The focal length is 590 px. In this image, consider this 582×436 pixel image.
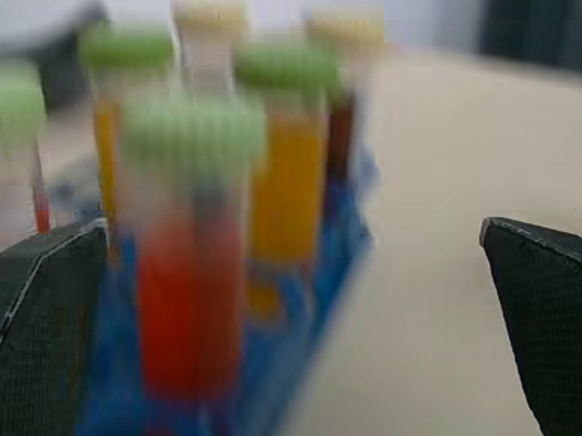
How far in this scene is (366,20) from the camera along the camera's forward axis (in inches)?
9.76

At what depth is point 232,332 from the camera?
0.162 metres

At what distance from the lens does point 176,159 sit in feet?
0.427

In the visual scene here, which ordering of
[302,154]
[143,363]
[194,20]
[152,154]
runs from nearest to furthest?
[152,154], [143,363], [302,154], [194,20]

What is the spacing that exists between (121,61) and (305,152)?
7.3 cm

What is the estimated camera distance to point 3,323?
6.1 centimetres

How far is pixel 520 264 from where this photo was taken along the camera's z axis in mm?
92

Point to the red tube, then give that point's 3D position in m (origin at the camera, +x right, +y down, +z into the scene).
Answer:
(192, 276), at (-0.025, 0.014, 0.146)

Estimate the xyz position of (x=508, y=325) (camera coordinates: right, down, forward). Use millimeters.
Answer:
(35, 17, 98)

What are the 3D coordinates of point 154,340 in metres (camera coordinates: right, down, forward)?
(-0.037, 0.032, 0.156)

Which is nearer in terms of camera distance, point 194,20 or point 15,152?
point 15,152

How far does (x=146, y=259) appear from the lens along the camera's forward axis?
14.7cm

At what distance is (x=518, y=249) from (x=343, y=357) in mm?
156

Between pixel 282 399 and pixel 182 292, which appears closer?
pixel 182 292

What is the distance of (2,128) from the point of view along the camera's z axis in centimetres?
14.4

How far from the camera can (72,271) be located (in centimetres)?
8.1

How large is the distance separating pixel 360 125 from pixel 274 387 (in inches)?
4.86
